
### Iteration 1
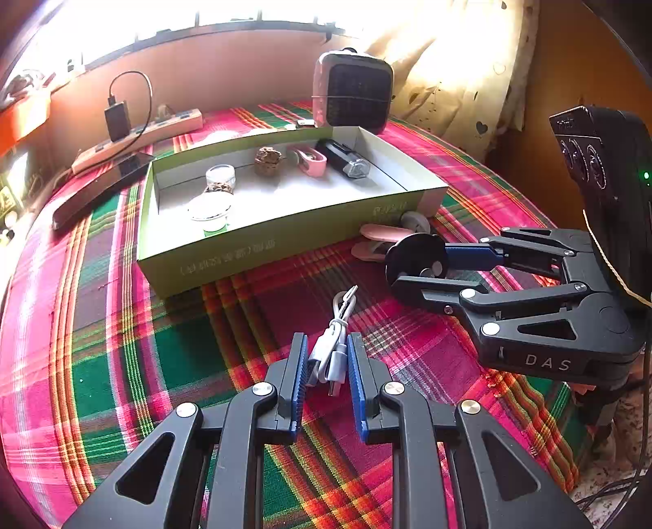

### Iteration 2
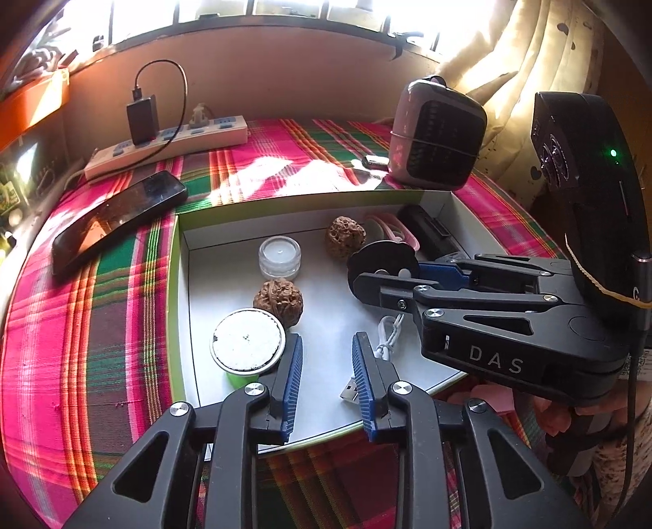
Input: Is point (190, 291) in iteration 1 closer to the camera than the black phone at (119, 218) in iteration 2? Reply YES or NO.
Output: YES
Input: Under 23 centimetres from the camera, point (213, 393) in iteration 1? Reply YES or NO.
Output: YES
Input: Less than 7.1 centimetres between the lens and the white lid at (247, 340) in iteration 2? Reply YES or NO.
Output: NO
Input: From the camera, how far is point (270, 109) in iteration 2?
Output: 40 centimetres
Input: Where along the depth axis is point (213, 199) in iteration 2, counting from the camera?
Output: 21 centimetres
